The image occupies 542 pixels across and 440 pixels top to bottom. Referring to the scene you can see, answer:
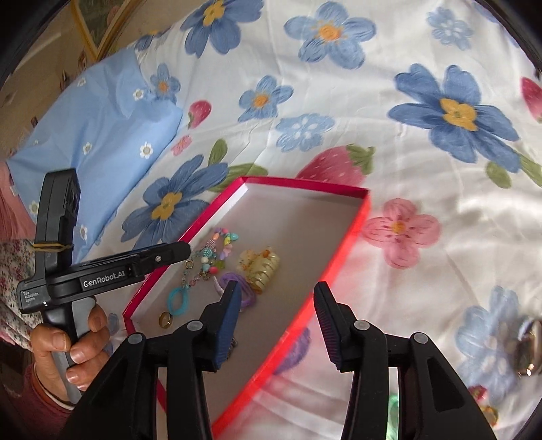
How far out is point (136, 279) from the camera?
122mm

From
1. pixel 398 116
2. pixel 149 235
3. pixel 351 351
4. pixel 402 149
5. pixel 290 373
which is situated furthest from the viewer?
pixel 149 235

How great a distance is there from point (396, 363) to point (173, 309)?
0.247 meters

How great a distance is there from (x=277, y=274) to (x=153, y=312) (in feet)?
0.603

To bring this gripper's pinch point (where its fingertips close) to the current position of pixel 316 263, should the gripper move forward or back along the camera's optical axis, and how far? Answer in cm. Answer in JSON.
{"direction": "forward", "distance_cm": 6.8}

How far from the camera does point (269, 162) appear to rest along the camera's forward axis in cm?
35.7

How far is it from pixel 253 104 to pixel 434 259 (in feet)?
1.550

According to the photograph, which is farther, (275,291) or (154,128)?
(154,128)

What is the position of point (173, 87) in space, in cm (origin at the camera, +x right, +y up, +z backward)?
(-33.3, 47.8, -50.6)

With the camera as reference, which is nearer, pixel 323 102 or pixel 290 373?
pixel 290 373

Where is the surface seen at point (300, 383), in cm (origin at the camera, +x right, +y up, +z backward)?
(2.0, -11.6, -12.7)

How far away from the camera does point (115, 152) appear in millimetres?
465

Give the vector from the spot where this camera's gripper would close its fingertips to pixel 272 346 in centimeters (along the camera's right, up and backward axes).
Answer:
(-0.3, -6.0, -2.8)

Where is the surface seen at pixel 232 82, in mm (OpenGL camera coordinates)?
(-108, 384, -428)

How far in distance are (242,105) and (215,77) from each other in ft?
0.420

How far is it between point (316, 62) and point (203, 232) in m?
0.398

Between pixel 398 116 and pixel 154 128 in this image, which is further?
pixel 154 128

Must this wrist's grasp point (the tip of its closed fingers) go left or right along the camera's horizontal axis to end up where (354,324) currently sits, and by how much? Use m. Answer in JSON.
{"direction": "right", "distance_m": 0.032}

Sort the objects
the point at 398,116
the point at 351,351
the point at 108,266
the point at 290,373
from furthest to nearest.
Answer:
the point at 398,116 > the point at 290,373 > the point at 108,266 > the point at 351,351

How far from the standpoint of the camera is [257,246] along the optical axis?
0.799ft

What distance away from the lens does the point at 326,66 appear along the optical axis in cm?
31.7

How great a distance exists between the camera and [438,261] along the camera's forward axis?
14.5cm

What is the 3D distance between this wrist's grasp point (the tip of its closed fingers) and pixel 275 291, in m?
0.068

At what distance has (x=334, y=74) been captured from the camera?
32.4 cm

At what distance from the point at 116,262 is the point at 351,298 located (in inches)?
7.26

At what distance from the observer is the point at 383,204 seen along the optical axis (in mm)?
207

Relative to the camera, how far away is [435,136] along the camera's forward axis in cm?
22.7
